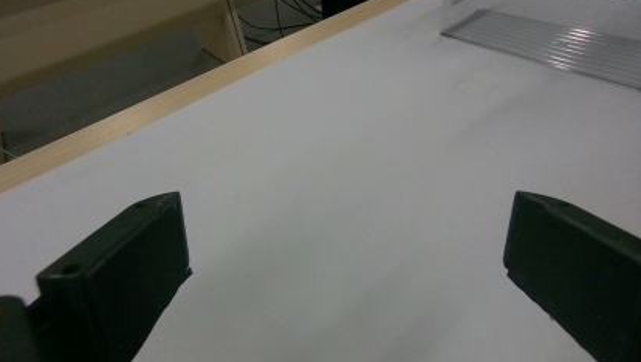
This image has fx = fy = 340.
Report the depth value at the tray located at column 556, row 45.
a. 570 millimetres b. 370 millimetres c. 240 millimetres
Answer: b.
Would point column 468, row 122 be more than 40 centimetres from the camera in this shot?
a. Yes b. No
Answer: b.
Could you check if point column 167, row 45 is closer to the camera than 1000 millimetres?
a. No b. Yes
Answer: a.
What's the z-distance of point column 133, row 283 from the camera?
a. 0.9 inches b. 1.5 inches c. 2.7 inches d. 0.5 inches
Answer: c.
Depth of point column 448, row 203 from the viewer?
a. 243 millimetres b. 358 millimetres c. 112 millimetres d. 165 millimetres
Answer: a.
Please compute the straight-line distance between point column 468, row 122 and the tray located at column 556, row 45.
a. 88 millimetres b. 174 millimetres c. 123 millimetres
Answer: b.
